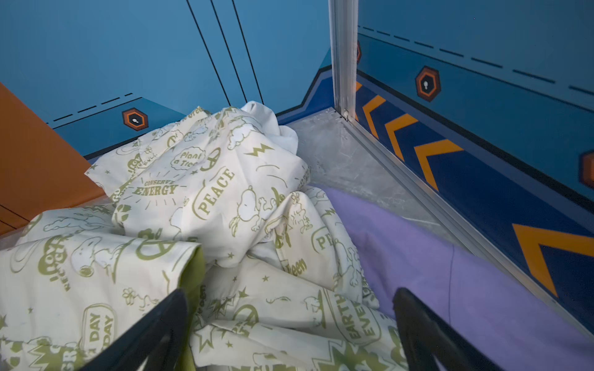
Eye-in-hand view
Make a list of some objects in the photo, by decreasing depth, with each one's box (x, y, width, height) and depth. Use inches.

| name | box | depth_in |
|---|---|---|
| white green printed blanket | [0, 102, 407, 269] | 8.0 |
| purple fabric sheet | [325, 188, 269, 183] | 7.5 |

